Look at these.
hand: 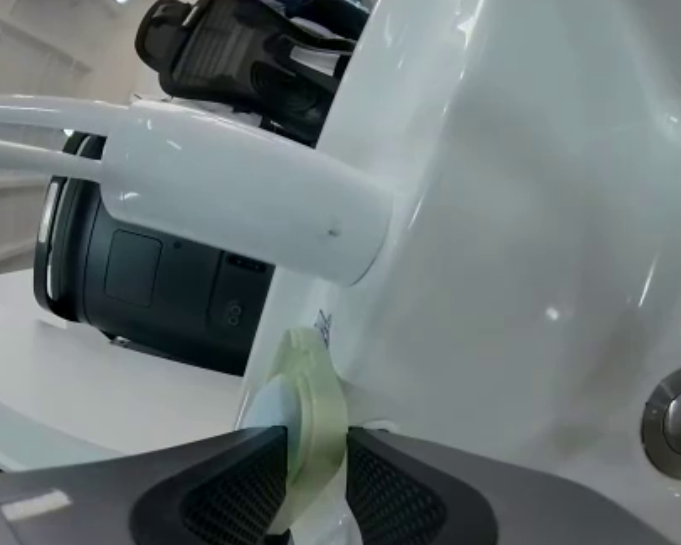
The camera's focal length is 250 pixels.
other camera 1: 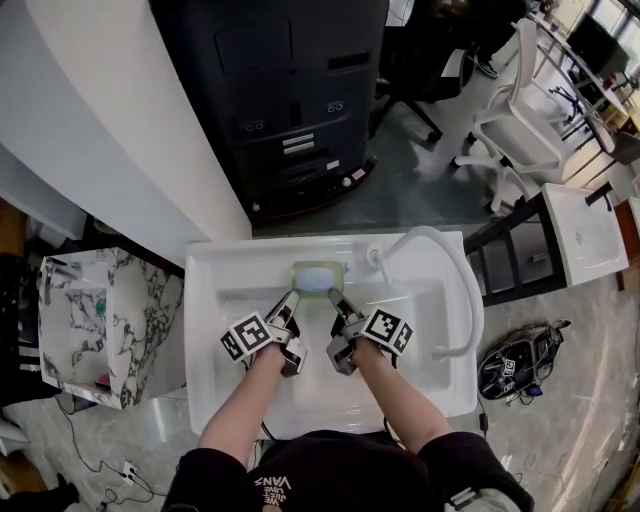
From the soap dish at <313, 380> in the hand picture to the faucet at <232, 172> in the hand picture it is 9.0 cm.
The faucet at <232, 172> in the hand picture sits 8.5 cm from the camera.
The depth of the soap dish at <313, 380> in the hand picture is 10.4 cm.
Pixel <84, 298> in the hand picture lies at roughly 43.0 cm from the camera.
